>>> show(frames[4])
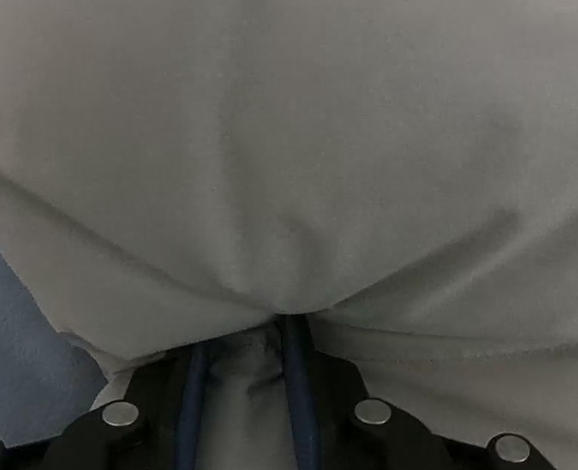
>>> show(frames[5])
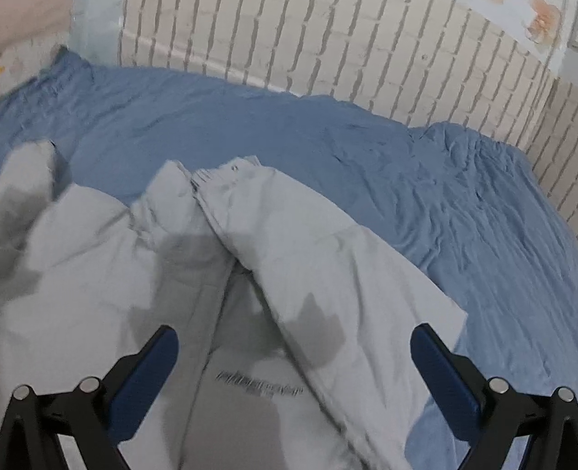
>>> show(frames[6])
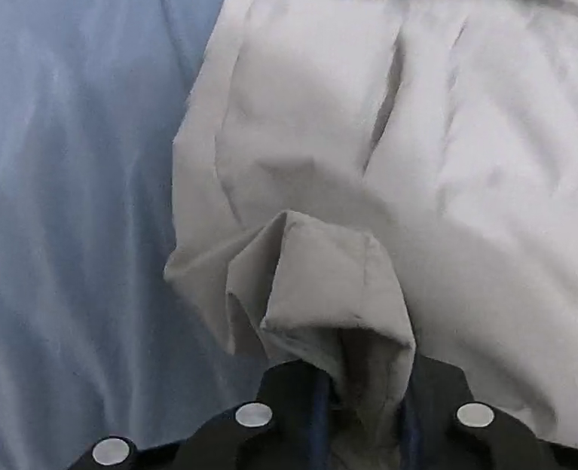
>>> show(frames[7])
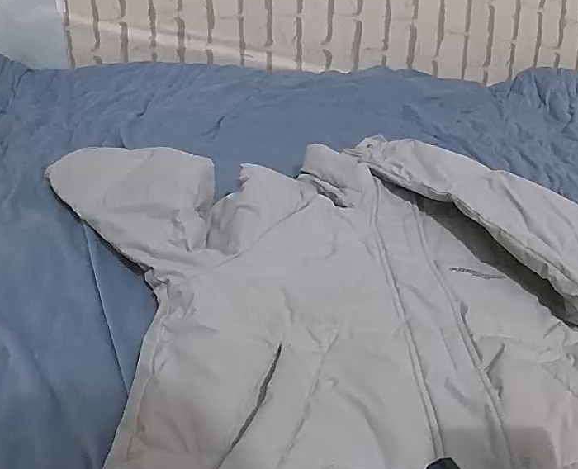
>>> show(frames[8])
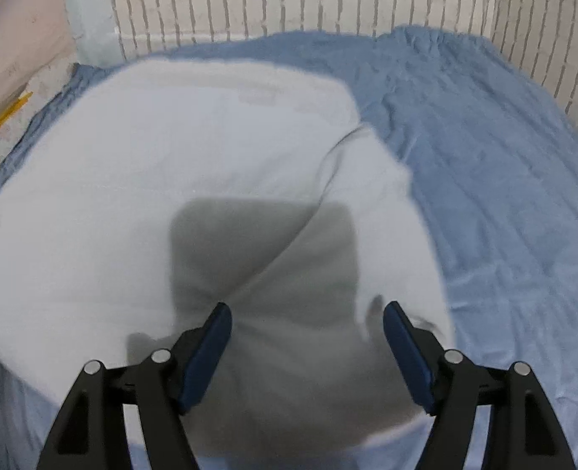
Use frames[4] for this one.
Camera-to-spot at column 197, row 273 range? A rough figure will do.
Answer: 8cm
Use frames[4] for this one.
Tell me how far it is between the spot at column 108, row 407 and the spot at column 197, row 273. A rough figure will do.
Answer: 3cm
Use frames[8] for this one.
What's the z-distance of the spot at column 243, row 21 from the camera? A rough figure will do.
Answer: 82cm
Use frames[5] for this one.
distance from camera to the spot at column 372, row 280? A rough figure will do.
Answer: 22cm
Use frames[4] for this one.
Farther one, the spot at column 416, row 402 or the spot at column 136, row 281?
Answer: the spot at column 416, row 402
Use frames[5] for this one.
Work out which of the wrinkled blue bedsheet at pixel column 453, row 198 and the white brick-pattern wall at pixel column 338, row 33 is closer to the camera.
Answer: the wrinkled blue bedsheet
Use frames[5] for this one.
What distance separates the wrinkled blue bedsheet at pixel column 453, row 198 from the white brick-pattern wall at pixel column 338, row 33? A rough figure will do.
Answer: 68cm
